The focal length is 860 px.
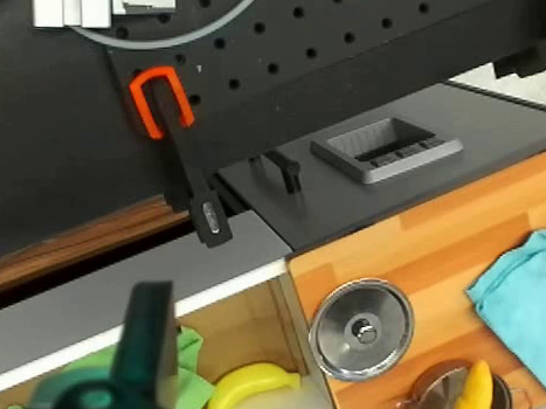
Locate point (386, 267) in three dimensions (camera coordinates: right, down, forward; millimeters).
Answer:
(103, 57, 777)

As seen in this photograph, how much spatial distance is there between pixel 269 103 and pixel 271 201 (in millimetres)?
387

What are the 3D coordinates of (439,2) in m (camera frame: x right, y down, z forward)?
(0.105, -0.128, 0.546)

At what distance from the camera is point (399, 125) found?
3.362 feet

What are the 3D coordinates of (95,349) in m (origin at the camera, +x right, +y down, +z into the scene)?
(-0.158, 0.130, 0.759)

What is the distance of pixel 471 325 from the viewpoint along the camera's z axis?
815 mm

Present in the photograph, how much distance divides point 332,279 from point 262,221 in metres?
0.133

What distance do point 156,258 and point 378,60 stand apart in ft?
1.305

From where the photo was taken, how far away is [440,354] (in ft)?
2.672

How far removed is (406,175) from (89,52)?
435 millimetres

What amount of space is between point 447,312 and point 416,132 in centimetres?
25.6

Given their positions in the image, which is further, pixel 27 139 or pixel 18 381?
pixel 18 381

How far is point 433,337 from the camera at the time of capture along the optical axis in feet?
2.648

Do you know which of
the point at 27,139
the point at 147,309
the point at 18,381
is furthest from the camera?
the point at 18,381

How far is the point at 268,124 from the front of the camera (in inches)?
21.38

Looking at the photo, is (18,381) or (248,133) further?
(18,381)

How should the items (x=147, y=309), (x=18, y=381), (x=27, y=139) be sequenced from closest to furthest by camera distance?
(x=147, y=309) → (x=27, y=139) → (x=18, y=381)

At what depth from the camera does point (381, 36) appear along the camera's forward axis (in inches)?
21.26

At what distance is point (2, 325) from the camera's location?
33.10 inches

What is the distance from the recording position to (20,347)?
775 mm

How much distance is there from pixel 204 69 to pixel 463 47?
177 mm

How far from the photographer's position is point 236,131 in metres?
0.539

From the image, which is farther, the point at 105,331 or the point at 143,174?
the point at 105,331
